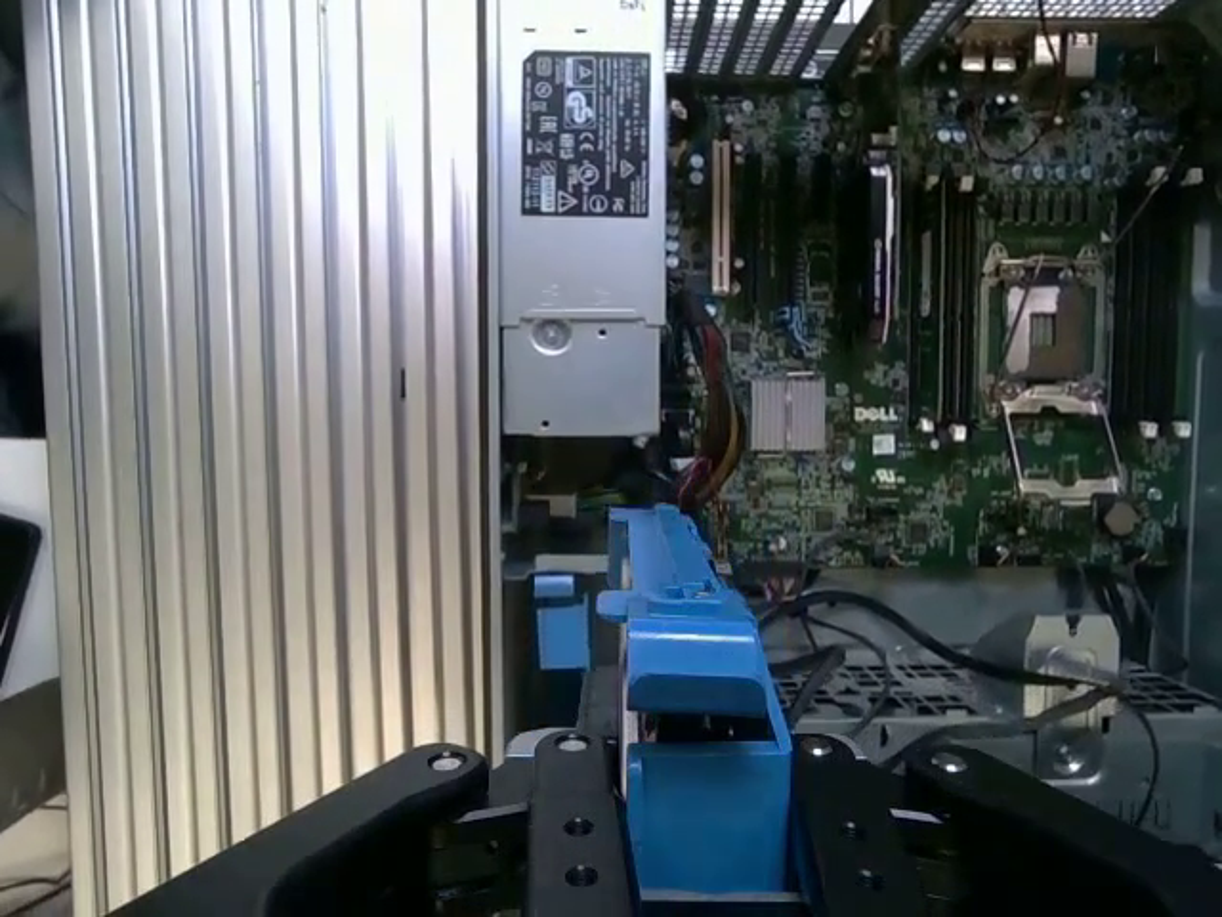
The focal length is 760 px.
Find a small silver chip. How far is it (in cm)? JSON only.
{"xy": [787, 405], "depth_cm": 45.0}
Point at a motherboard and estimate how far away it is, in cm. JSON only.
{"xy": [940, 281], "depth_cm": 44.8}
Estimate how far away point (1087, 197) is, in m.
0.45
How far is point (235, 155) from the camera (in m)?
0.47
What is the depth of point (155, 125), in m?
0.47
